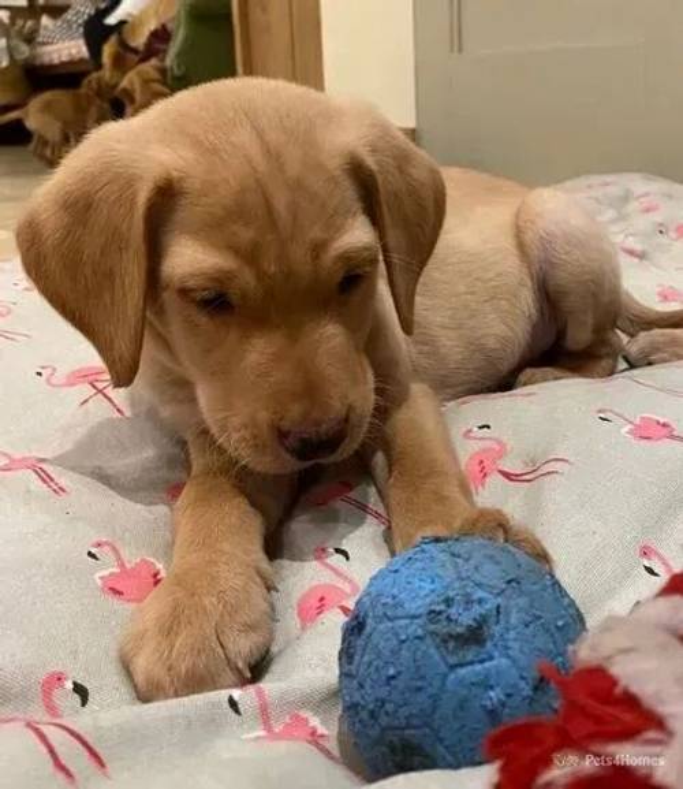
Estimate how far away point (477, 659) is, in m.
0.220
